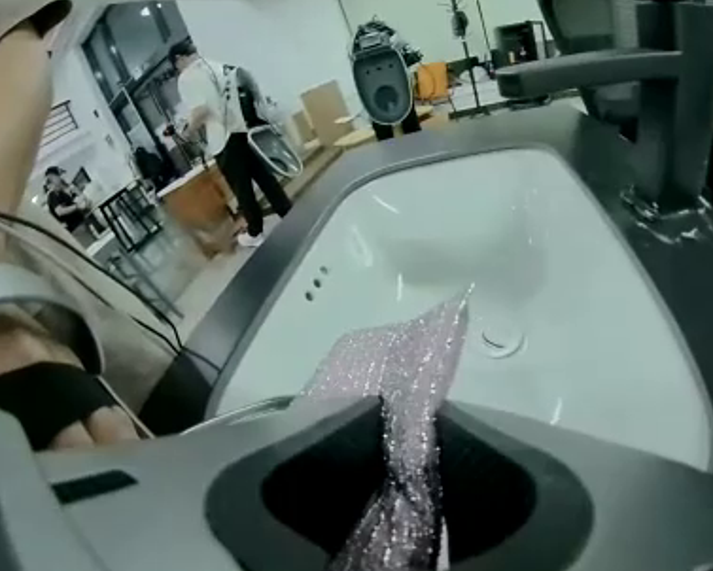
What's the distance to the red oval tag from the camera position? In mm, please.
not in the image
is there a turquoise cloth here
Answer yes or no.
no
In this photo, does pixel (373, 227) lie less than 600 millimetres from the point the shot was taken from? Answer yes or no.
yes
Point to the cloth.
(399, 397)
